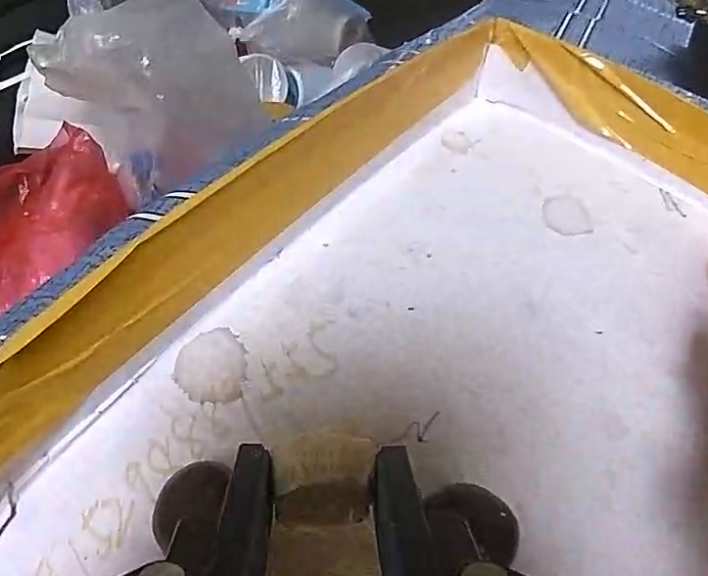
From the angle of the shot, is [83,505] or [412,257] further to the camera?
[412,257]

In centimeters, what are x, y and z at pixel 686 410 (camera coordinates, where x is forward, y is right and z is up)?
(17.1, 10.8, -3.9)

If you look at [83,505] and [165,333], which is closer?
[83,505]

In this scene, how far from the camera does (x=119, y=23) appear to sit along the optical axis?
1.542 ft

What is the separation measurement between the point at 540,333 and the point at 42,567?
15.9 cm

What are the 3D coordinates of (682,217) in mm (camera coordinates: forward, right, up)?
(235, 143, 31)

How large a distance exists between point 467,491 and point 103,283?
9.9 cm

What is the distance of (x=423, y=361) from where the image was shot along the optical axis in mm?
177

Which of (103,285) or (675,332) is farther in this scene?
(675,332)

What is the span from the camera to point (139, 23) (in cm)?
48.6

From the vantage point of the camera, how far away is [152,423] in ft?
0.502

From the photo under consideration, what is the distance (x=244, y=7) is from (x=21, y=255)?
0.476 m

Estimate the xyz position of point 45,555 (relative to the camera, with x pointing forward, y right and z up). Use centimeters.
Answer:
(12.5, -7.5, -6.6)

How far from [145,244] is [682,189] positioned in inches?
8.94

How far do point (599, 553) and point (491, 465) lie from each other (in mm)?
39

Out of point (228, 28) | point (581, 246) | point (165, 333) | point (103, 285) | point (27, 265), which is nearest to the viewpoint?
point (103, 285)

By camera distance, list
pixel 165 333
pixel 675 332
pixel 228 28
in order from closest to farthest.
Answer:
pixel 165 333 < pixel 675 332 < pixel 228 28

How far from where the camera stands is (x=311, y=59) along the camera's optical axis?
771 mm

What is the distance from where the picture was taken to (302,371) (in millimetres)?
170

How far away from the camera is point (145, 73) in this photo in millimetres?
460

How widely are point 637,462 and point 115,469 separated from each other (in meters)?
0.146

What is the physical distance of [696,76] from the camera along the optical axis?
306mm

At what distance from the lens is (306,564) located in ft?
0.438
